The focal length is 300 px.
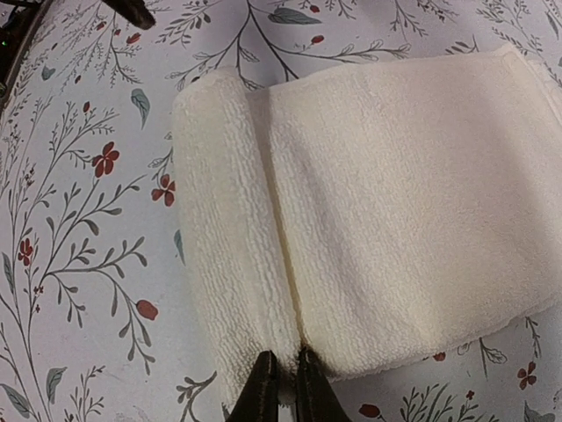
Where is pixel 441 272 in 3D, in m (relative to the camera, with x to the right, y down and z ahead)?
(0.055, 0.022, 0.092)

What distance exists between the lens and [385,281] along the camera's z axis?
0.305 ft

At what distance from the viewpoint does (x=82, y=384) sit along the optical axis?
10.6 cm

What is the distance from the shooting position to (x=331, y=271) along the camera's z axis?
9.5 cm

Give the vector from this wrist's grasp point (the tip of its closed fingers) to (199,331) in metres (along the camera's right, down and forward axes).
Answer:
(-0.034, -0.003, 0.017)

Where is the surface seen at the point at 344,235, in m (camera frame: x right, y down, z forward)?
(0.021, 0.009, 0.100)

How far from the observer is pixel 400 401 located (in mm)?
94

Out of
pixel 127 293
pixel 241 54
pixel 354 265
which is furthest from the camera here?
pixel 241 54

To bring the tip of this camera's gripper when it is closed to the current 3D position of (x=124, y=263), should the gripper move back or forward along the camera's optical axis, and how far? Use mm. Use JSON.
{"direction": "forward", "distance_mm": 29}

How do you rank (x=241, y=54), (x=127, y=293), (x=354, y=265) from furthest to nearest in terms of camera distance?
1. (x=241, y=54)
2. (x=127, y=293)
3. (x=354, y=265)

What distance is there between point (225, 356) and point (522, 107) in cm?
17.1

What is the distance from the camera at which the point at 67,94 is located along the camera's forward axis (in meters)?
0.163

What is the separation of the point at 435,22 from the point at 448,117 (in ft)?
0.297

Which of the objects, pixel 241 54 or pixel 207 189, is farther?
pixel 241 54

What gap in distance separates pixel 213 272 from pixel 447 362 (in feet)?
0.319

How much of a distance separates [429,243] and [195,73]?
0.143 metres

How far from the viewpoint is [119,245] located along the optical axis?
0.409ft

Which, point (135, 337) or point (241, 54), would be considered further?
point (241, 54)

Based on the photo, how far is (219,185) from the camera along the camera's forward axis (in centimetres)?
10.5

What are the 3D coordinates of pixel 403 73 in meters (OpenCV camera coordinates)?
(0.056, -0.063, 0.122)

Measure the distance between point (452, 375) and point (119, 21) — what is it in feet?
0.999

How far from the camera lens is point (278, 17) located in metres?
0.158

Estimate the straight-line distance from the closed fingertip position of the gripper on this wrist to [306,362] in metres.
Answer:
0.015

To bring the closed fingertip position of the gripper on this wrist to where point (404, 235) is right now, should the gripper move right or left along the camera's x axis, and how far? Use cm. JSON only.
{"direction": "right", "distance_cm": 4.1}

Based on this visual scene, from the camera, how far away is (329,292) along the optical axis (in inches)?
3.62

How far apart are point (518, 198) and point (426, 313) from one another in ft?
0.207

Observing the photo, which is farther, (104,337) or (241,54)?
(241,54)
